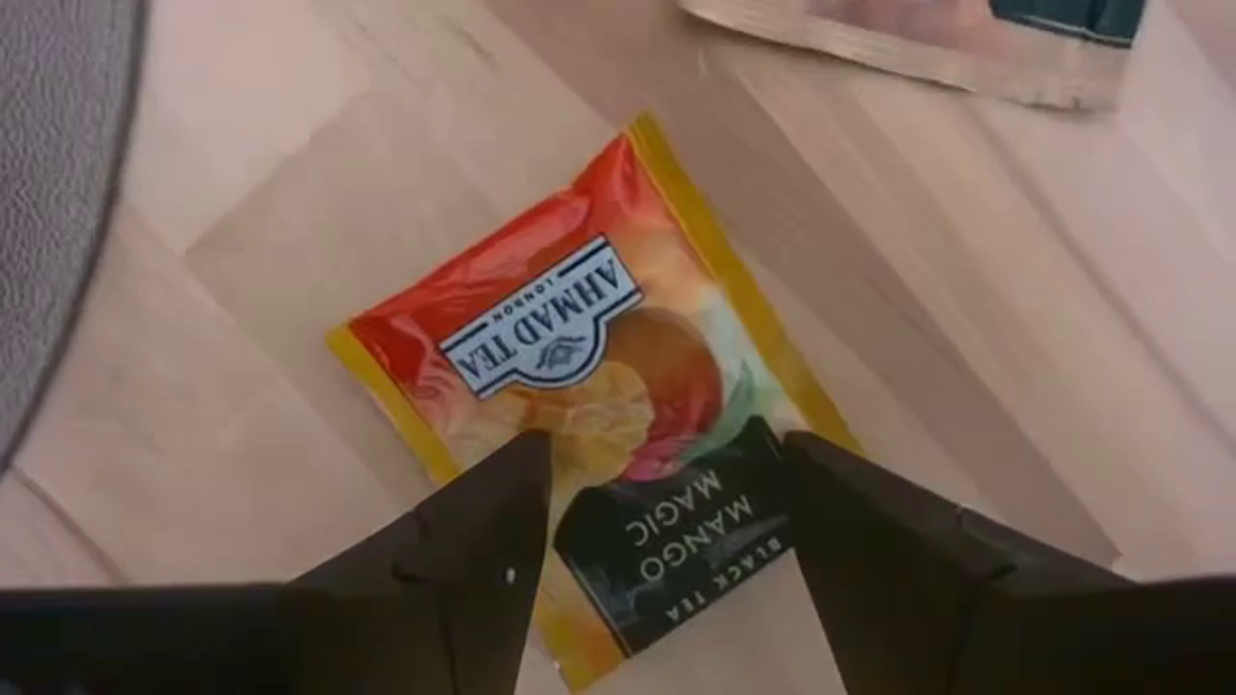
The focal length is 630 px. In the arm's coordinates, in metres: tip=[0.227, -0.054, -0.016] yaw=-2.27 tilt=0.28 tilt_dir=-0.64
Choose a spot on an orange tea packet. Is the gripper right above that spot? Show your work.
Orange tea packet: pixel (582, 367)
Going straight down, the gripper lands at: (673, 458)
Offset right in the picture ~ -0.016 m
Offset up in the picture ~ 0.017 m
Picture right, in the arm's axes = (cos(yaw), sin(yaw)) = (cos(-2.27), sin(-2.27)) = (-0.644, -0.765)
Picture up, in the arm's axes = (-sin(yaw), cos(yaw)) = (0.765, -0.644)
Move = offset right * picture right + offset up * picture up = -0.016 * (-0.644, -0.765) + 0.017 * (0.765, -0.644) = (0.023, 0.001) m
Goal = tip + move = (0.227, -0.054) + (0.023, 0.001) = (0.250, -0.053) m
Distance to move = sqrt(0.023**2 + 0.001**2) = 0.023 m
Lined up (within 0.02 m)? 0.023 >= 0.02, so no
